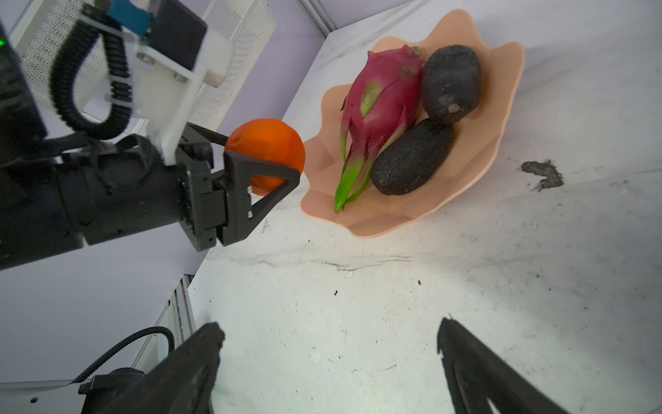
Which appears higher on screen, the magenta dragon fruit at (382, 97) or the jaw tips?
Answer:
the magenta dragon fruit at (382, 97)
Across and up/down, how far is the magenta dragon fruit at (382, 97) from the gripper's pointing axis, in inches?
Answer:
right by 2.3, up by 2.8
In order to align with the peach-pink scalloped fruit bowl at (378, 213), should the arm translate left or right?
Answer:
right
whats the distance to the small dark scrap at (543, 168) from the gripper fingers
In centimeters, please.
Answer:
22.6
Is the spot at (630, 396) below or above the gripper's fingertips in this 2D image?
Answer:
below
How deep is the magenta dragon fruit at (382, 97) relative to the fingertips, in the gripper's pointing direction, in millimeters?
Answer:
204
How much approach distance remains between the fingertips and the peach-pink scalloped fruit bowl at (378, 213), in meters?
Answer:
0.153
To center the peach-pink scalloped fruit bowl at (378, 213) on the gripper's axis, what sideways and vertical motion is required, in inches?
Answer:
right by 2.1, down by 1.2
